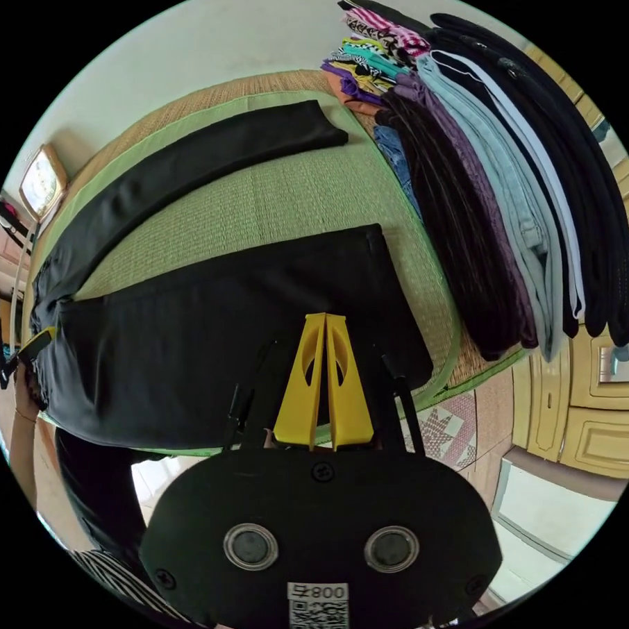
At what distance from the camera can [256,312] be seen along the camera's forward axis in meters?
0.193

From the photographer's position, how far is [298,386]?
75mm

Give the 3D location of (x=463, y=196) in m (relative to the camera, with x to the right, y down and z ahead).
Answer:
(0.155, -0.127, 0.148)

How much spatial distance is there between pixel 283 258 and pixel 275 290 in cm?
3.7

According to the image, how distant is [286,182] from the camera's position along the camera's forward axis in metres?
0.241

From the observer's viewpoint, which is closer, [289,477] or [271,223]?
[289,477]

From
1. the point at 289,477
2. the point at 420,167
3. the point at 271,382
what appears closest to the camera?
the point at 289,477

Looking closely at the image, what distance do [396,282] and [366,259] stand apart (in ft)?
0.143

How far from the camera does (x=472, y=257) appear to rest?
0.159m

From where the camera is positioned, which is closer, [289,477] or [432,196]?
[289,477]

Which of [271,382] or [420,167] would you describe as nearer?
[271,382]

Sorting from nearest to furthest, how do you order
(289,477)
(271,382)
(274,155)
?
(289,477)
(271,382)
(274,155)

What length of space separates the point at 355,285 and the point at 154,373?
0.251 metres

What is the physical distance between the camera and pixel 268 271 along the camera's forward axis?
20.3 centimetres

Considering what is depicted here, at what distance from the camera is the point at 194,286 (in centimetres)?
20.0

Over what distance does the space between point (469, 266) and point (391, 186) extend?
0.168 m

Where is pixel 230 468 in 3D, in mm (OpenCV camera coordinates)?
(-25, 43, 43)

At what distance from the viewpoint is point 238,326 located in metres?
0.191

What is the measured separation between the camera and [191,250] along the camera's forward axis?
0.215m

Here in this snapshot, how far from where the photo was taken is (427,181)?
0.582 feet

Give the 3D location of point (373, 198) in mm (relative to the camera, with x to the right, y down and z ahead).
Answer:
(79, -161, 236)

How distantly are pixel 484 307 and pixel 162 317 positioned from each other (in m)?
0.358

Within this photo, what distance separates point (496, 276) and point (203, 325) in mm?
303
